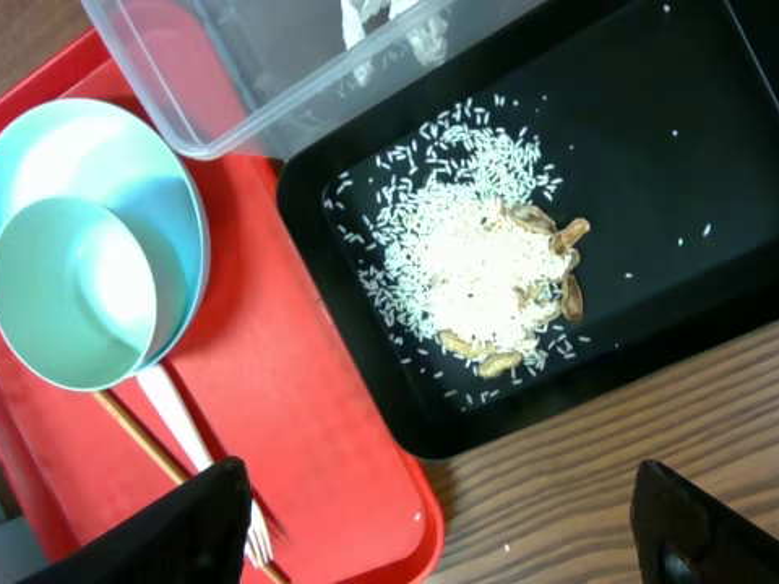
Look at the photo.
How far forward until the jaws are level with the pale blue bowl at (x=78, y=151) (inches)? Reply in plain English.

Measured along the approach axis, the fingertips are short of the pale blue bowl at (x=78, y=151) by 11.1 in.

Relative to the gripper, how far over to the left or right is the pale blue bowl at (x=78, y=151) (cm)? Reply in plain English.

For the fingers to line up with the pale blue bowl at (x=78, y=151), the hand should shift 24.4 cm to the left.

